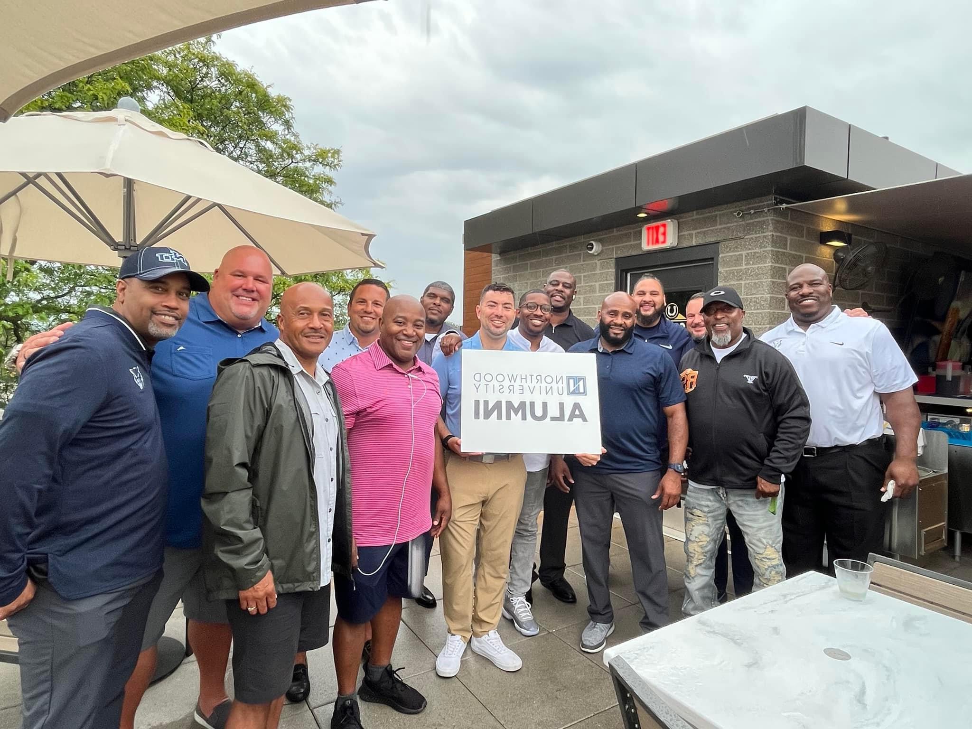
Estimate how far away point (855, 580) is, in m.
1.689
